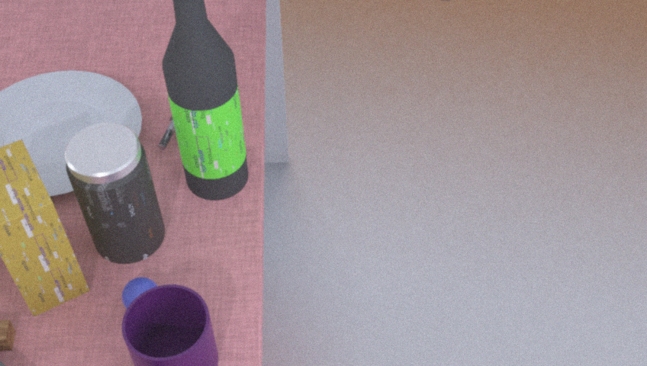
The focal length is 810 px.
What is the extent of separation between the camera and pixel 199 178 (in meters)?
0.935

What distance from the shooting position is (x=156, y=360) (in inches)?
29.07

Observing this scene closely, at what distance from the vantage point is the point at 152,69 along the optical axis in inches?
43.82

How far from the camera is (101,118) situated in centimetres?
104.7

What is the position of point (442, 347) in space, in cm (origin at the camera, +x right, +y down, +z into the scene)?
(24.6, 34.1, 167.2)

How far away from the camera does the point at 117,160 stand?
798mm

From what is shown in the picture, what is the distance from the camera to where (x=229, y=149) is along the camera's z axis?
90.6cm

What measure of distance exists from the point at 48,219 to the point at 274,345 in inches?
38.03

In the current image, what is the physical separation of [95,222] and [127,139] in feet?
0.321

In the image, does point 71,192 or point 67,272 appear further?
point 71,192

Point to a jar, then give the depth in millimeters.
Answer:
(115, 192), 806 millimeters

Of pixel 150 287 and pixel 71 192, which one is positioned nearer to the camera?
pixel 150 287

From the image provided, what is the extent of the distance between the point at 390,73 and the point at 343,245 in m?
0.594

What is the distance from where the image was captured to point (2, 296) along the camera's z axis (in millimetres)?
878

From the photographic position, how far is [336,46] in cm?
228.7

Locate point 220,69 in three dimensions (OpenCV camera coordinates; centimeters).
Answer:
(-10.6, -11.7, 82.3)

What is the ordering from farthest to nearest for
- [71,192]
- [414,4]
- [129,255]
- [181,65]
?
[414,4] > [71,192] > [129,255] > [181,65]

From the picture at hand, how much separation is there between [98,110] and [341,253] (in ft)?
2.881
